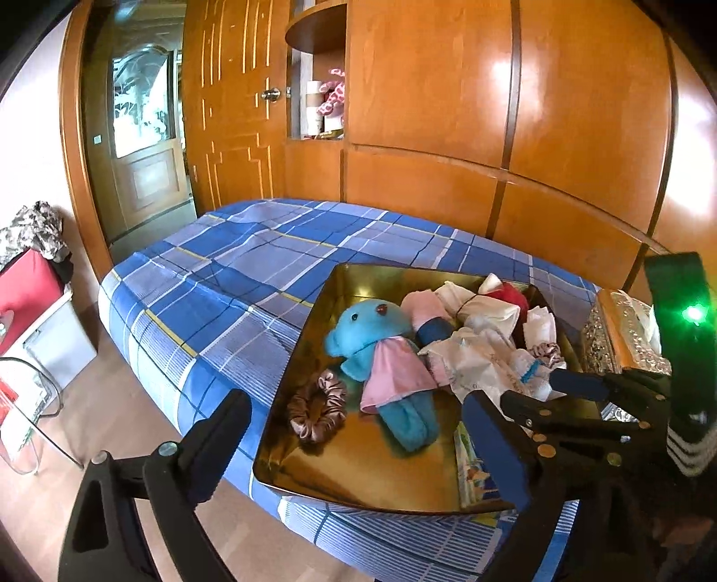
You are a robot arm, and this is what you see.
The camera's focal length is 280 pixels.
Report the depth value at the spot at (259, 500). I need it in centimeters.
approximately 20.4 cm
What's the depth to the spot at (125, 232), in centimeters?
approximately 218.8 cm
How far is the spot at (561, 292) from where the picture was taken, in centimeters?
approximately 39.7 cm
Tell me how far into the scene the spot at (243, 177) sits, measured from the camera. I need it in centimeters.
approximately 128.6 cm
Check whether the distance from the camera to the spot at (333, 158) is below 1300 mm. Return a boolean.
true
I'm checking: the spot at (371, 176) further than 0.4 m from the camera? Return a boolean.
true
